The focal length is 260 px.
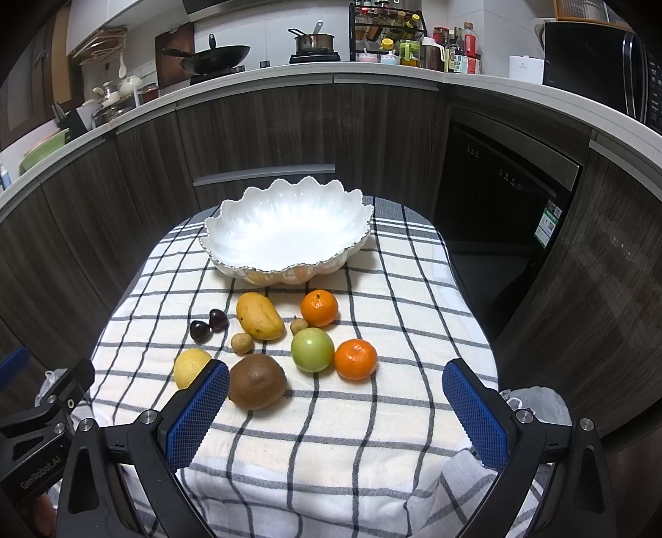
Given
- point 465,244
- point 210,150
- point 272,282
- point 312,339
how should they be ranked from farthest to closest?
point 210,150 → point 465,244 → point 272,282 → point 312,339

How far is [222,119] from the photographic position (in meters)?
0.774

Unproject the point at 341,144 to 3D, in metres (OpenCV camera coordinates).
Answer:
(0.038, -0.444, 0.858)

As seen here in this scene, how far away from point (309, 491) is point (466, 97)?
3.059 ft

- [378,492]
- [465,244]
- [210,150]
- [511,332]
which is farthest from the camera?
[210,150]

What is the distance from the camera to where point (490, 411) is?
0.063 m

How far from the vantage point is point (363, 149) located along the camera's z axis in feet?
2.846

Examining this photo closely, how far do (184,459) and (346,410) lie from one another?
21.0 centimetres

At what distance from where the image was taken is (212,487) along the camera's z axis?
16.7 centimetres

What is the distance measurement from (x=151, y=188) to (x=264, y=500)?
3.976ft

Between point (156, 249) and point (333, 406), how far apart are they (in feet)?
1.597

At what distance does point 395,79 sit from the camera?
2.235 feet

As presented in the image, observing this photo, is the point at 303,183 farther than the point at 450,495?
Yes

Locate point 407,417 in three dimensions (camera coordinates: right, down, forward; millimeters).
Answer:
(79, 152, 228)

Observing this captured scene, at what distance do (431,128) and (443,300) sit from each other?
28.98 inches

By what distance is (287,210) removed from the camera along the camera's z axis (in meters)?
0.514

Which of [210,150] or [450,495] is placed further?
[210,150]

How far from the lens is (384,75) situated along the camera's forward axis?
674 millimetres

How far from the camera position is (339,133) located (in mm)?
831

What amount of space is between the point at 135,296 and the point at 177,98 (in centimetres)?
76.6

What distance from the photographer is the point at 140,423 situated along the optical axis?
0.180 feet

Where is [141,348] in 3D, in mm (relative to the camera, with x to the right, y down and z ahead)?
(-277, 109, 292)

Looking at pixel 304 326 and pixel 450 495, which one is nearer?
pixel 450 495
